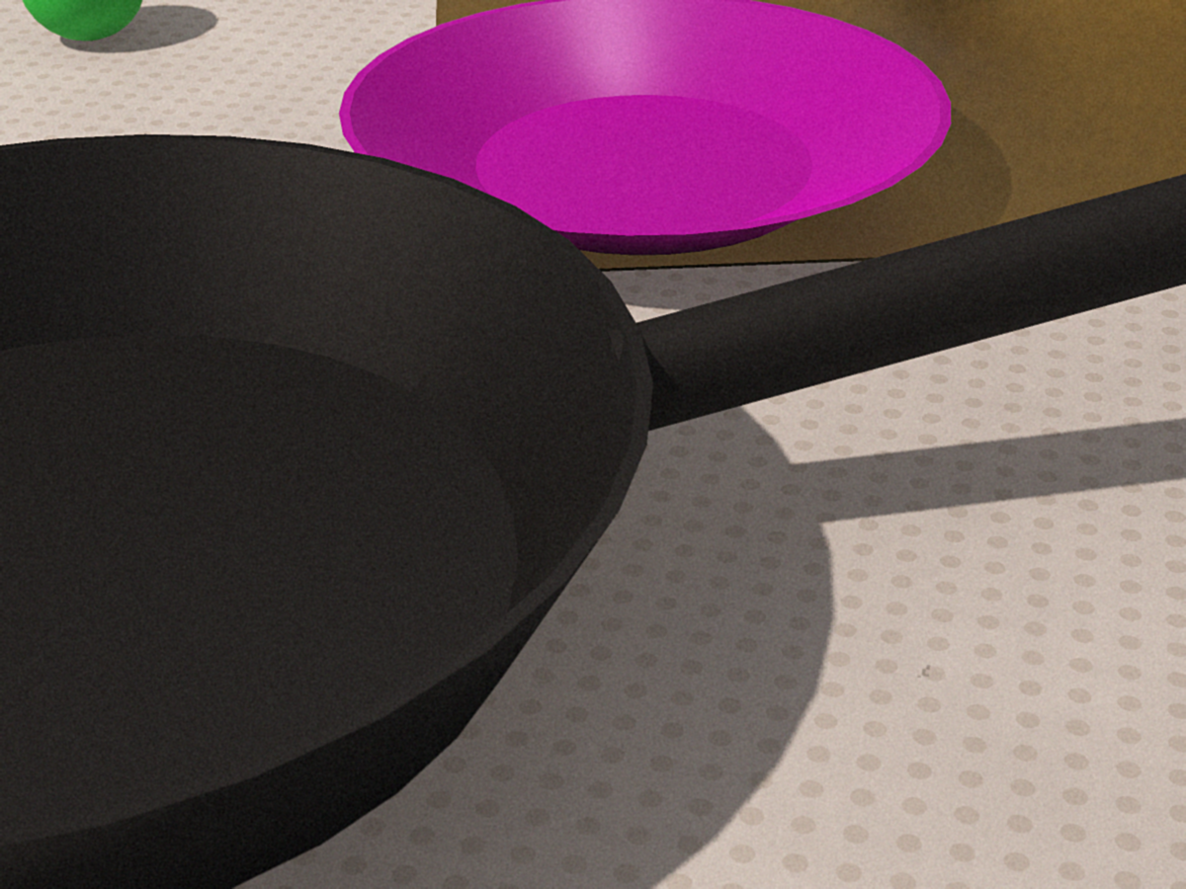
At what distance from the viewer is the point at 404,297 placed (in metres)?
0.419

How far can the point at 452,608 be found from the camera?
34.9 centimetres

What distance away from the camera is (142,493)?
1.258 feet

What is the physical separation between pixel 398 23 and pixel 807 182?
0.631 ft

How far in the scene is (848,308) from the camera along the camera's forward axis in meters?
0.354

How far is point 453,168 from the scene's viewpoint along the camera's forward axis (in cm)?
50.8

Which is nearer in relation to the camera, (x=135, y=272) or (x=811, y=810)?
(x=811, y=810)

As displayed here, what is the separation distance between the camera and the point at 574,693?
1.097 ft

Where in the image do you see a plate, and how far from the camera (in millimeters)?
(652,116), 545 millimeters

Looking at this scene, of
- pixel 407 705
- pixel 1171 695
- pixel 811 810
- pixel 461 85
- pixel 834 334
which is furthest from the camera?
pixel 461 85

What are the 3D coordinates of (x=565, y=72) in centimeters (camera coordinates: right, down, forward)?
(-0.8, -11.6, 56.1)

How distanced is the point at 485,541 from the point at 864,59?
0.242m

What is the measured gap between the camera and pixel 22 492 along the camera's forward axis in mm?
384

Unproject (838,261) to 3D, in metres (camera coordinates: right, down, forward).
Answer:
(0.065, -0.048, 0.475)

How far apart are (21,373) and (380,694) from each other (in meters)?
0.150

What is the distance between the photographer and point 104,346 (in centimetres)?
43.6

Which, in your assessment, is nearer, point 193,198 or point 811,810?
point 811,810

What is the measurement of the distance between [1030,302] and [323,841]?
17.2 cm
